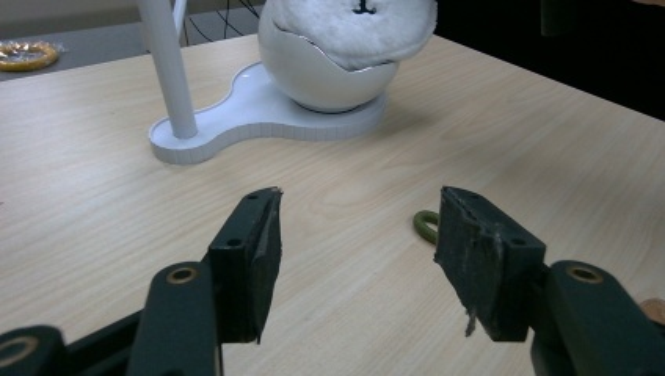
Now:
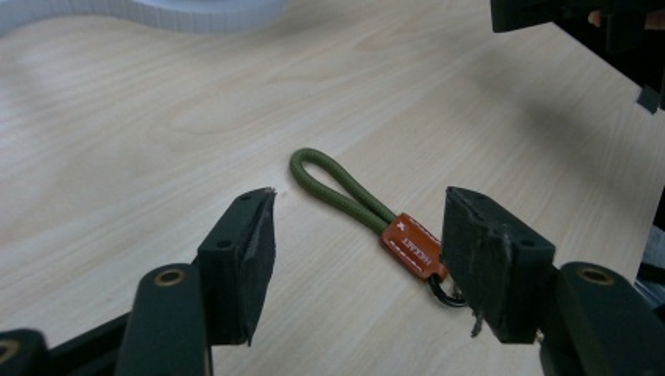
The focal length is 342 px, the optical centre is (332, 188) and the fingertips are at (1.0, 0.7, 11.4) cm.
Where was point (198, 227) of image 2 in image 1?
[356, 270]
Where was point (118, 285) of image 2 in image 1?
[309, 310]
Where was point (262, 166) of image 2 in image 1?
[393, 226]
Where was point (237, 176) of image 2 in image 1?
[376, 233]
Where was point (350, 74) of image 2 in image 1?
[442, 157]
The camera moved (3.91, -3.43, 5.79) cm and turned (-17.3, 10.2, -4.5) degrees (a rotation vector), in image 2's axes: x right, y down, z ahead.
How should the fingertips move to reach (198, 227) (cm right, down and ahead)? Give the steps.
Match in image 1: (356, 270)
Lens distortion: small
With the camera's turn undone = (356, 270) rotated by (17.3, -10.2, 4.5) degrees = (292, 164)
Parallax in x = 292 − 198 = 94 px
Pixels from centre = 292 − 332 = -40 px
Depth = (focal length × move right − pixels from centre × move ahead) / parallax = (342 × 3.91 − (-40) × 5.79) / 94 = (1337.22 − (-231.6)) / 94 = 1568.82 / 94 = 16.7 cm
Right of the camera = (x − centre x) × depth / focal length = (198 − 332) × 16.7 / 342 = -6.5 cm
Down from the camera = (y − centre y) × depth / focal length = (227 − 188) × 16.7 / 342 = 1.9 cm
From the fingertips = (right, down, depth) − fingertips = (-6.5, 1.9, 16.7) − (1.0, 0.7, 11.4) = (-7.5, 1.2, 5.3) cm
Between the fingers? no
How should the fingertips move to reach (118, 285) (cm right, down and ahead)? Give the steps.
Match in image 1: (309, 310)
Lens distortion: small
With the camera's turn undone = (309, 310) rotated by (17.3, -10.2, 4.5) degrees = (244, 199)
Parallax in x = 244 − 118 = 126 px
Pixels from centre = 244 − 332 = -88 px
Depth = (focal length × move right − pixels from centre × move ahead) / parallax = (342 × 3.91 − (-88) × 5.79) / 126 = (1337.22 − (-509.52)) / 126 = 1846.74 / 126 = 14.7 cm
Right of the camera ≈ -9.3 cm
Down from the camera ≈ 4.3 cm
From the fingertips = (right, down, depth) − fingertips = (-9.3, 4.3, 14.7) − (1.0, 0.7, 11.4) = (-10.3, 3.6, 3.3) cm
Between the fingers? no
